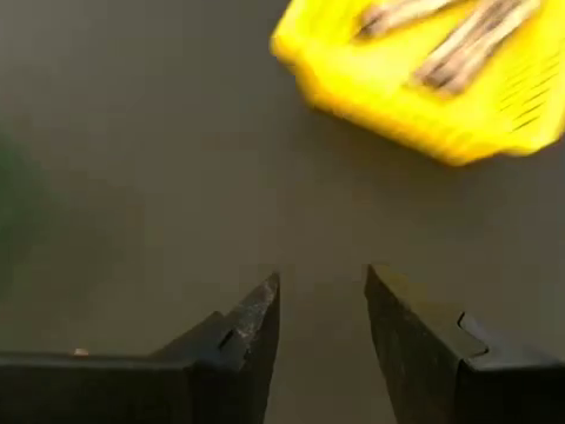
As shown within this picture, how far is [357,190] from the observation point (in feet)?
0.660

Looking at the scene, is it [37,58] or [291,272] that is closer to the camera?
[291,272]

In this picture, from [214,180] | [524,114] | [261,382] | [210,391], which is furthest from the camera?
[214,180]

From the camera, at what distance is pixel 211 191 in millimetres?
205

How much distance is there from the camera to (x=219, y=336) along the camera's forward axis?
6.5 centimetres

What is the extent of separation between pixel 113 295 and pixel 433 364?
0.174 m

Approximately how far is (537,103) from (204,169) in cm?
15.6

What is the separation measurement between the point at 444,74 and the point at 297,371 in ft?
0.558

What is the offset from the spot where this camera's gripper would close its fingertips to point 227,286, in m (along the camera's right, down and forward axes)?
(-0.037, 0.018, 0.084)

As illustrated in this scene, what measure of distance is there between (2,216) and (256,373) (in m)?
0.204

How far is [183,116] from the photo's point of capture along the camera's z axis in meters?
0.216

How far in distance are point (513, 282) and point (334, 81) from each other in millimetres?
131

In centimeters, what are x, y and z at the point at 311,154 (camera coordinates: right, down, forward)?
(1.6, -3.1, 20.7)

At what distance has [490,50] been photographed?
206mm

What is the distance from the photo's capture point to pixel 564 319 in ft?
0.596

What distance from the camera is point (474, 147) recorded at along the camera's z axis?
166 millimetres

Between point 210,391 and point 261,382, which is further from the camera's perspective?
point 261,382

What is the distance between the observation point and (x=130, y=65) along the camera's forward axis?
22.6 cm

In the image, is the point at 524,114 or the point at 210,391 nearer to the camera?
the point at 210,391

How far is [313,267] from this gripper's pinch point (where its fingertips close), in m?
0.084

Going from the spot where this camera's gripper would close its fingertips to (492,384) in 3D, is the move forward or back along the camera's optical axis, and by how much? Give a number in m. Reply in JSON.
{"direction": "back", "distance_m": 0.061}

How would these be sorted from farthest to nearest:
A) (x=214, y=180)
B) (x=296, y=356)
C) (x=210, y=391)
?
(x=214, y=180) > (x=296, y=356) > (x=210, y=391)

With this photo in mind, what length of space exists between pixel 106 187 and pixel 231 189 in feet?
0.229

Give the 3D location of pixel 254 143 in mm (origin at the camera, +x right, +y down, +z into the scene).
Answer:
(-15, -38, 210)

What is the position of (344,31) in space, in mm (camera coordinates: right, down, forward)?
(35, -101, 214)

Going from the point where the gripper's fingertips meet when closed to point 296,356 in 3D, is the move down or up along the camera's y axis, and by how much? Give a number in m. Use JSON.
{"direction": "down", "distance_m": 0.050}

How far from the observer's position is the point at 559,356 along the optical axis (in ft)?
0.584
